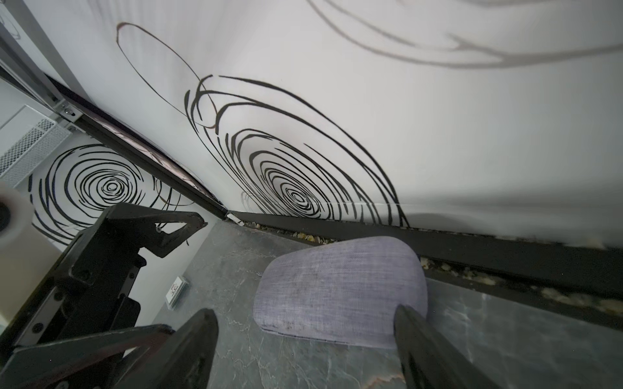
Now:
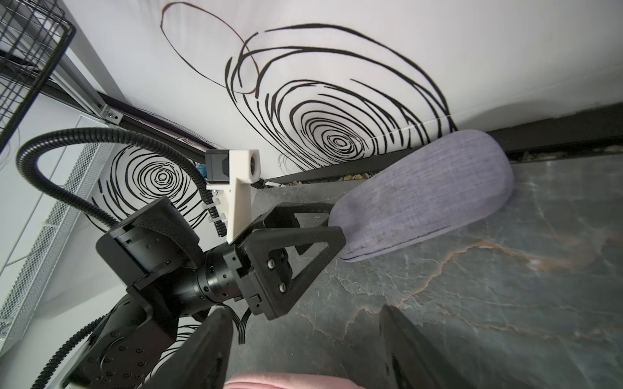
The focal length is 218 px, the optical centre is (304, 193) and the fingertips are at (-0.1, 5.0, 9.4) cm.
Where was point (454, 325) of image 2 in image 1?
out of view
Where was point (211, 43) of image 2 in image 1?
[168, 71]
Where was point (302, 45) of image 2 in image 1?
[256, 99]
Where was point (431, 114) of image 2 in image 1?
[381, 198]
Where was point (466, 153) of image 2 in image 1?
[385, 269]
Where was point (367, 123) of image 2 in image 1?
[322, 187]
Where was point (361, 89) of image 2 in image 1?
[315, 156]
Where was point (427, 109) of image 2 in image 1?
[377, 192]
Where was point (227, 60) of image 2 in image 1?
[185, 91]
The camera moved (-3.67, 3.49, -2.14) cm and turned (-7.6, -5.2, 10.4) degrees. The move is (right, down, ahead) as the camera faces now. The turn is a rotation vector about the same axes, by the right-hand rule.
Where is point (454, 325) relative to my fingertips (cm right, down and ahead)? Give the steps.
Same point in image 1: out of view, so can't triangulate
Estimated depth: about 14.3 cm
Right of the camera: about 9.9 cm
Down from the camera: about 8.2 cm
From the fingertips = (right, down, depth) - fingertips = (9.9, 8.2, 14.3) - (-0.1, 5.0, 9.4) = (10.0, 3.2, 4.9) cm
Between the fingers? no
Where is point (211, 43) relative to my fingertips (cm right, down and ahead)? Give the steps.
Same point in image 1: (168, 71)
Lens distortion: small
Without the rotation = (168, 71) rotated by (7.6, 5.2, -10.4) degrees = (163, 65)
Parallax in x = 163 - 211 = -48 px
Pixels from centre = 163 - 304 = -141 px
Depth = (focal length * move right - pixels from centre * move ahead) / parallax = (218 * (-3.67) - (-141) * (-2.14)) / (-48) = (-800.06 - 301.74) / (-48) = -1101.8 / (-48) = 23.0 cm
Right of the camera: about -9.8 cm
Down from the camera: about -14.9 cm
From the fingertips = (right, down, depth) - fingertips = (-9.8, -14.9, 23.0) - (-0.1, 5.0, 9.4) = (-9.7, -19.9, 13.6) cm
Between the fingers? no
